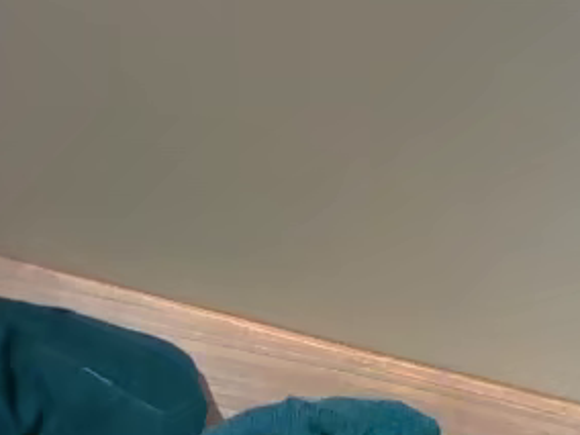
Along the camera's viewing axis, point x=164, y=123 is 56.7 centimeters out.
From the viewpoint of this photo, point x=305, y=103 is 51.4 centimeters away.
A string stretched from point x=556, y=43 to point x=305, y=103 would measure 19.0 centimeters.
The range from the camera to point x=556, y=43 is 42.4 centimeters.
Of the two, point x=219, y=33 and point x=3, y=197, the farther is point x=3, y=197.
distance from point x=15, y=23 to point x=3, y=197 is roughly 21.4 centimeters
